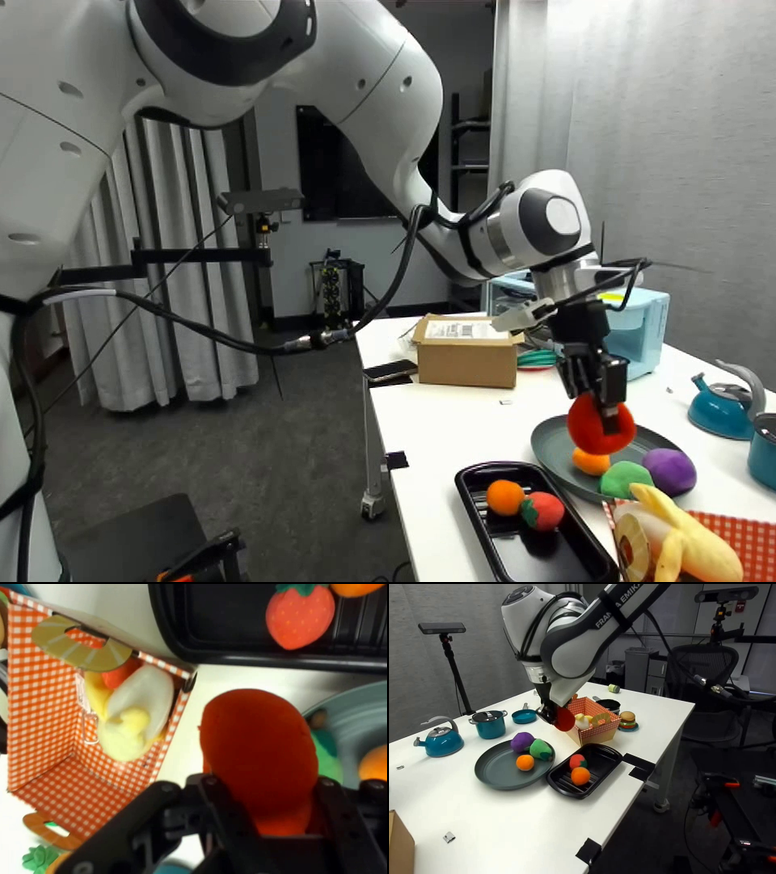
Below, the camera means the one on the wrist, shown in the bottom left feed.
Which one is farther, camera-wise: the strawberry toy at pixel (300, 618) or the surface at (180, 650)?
surface at (180, 650)
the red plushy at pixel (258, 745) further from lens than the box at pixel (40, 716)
no
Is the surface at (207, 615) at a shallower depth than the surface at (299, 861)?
no
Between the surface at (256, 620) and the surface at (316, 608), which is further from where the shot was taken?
surface at (256, 620)
